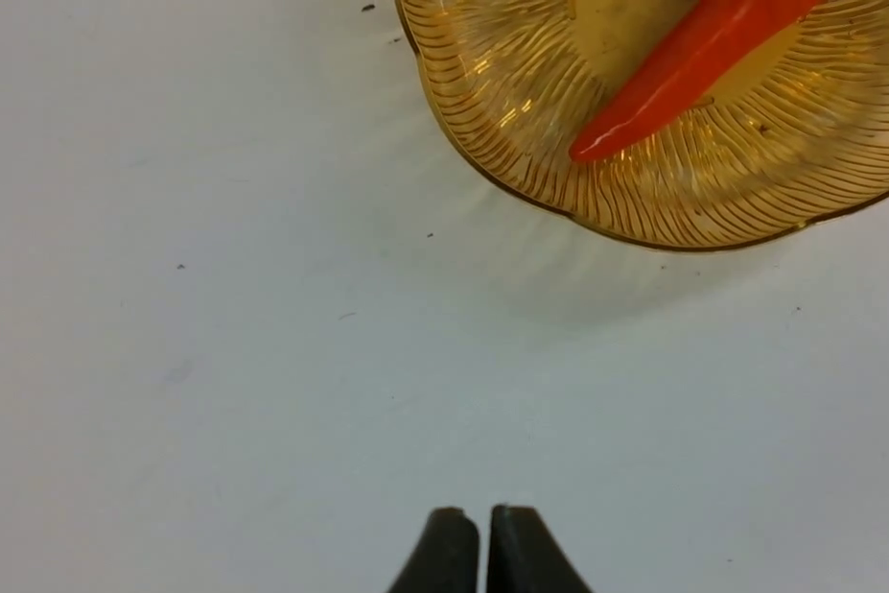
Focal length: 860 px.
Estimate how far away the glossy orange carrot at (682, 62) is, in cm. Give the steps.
Actual size ≈ 2.9 cm
Endpoints: (663, 38), (706, 92)
Size in the image = sqrt((706 - 663)^2 + (92 - 38)^2) = 69 px
Distance from the camera = focal length * actual size / size in the image = 860 * 2.9 / 69 = 36.1 cm
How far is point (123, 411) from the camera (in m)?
0.399
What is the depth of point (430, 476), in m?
0.383
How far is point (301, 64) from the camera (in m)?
0.404
